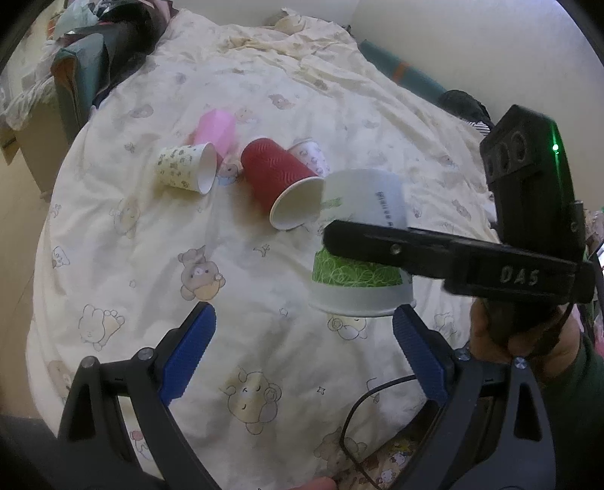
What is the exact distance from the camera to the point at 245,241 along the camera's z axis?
0.284 meters

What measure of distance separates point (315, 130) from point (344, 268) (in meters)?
0.416

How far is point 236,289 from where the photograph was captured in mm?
242

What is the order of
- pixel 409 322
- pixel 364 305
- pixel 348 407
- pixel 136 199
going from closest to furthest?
pixel 409 322, pixel 364 305, pixel 348 407, pixel 136 199

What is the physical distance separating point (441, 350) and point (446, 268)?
0.108 ft

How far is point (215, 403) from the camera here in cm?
15.2

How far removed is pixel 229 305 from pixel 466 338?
35.1 centimetres

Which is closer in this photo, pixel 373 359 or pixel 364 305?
pixel 364 305

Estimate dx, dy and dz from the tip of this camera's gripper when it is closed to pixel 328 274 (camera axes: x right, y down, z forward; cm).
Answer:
(1.4, -1.7, -0.3)

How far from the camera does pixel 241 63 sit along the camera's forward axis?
0.614 meters

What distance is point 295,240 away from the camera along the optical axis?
312 mm

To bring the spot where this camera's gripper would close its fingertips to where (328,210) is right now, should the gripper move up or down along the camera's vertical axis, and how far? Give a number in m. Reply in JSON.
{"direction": "up", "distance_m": 0.053}

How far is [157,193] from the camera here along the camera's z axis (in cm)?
26.8

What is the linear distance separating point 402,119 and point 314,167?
20.40 inches

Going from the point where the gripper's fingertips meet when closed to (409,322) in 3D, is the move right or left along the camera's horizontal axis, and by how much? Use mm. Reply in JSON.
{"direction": "right", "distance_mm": 48}

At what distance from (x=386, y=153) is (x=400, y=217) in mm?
444

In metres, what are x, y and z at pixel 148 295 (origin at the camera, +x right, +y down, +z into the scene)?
(-0.163, 0.056, 0.201)

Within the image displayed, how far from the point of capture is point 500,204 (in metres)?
0.124

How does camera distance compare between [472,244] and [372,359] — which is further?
[372,359]

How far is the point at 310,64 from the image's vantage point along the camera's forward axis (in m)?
0.763

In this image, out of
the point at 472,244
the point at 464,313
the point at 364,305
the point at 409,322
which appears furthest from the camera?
the point at 464,313

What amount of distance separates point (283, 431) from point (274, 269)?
0.185m

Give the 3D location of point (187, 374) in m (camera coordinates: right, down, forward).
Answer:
(-0.047, 0.054, 0.074)

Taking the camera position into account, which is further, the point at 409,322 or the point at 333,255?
the point at 333,255

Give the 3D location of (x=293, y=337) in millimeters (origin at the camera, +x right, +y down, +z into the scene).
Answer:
(-11, 100, 230)

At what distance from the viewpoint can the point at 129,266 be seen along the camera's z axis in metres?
0.209

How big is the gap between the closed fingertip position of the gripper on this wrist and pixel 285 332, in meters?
0.117
